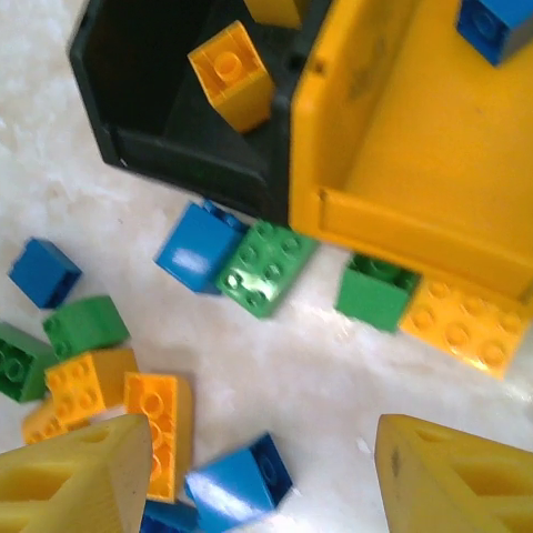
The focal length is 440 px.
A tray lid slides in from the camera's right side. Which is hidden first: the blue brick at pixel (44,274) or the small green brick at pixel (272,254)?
the small green brick
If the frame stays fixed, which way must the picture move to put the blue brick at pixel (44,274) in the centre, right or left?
right
